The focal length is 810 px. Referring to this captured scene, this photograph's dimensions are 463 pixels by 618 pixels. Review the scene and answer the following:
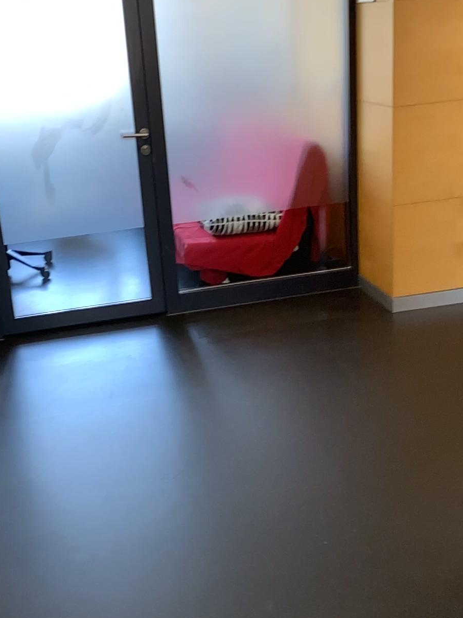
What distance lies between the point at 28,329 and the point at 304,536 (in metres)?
2.24

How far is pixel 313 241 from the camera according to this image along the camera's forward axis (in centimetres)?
474

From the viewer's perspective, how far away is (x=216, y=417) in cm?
338

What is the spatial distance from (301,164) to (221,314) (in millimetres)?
944

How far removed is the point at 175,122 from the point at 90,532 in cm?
233

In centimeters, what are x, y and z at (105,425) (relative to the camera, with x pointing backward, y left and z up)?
(-336, 52, -48)

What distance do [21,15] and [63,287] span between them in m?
1.46

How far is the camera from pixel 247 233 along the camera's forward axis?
181 inches

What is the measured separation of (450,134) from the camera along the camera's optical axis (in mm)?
4132

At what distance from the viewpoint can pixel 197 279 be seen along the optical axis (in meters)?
4.64

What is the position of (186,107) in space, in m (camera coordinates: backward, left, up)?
(-4.24, 0.24, 1.07)

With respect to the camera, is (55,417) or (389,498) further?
(55,417)

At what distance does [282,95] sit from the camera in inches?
171

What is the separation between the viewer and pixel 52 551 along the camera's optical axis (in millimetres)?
2593

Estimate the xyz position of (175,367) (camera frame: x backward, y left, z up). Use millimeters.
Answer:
(-3862, 268, -277)

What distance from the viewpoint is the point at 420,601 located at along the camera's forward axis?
91.0 inches

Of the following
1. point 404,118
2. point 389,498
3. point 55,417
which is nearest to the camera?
point 389,498

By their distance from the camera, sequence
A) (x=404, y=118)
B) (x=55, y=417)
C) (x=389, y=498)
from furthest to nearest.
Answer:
(x=404, y=118)
(x=55, y=417)
(x=389, y=498)

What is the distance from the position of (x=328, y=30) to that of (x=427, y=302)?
155cm

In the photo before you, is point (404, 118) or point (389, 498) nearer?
point (389, 498)

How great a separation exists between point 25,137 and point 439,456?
2528 mm

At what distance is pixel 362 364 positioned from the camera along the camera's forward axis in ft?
12.5
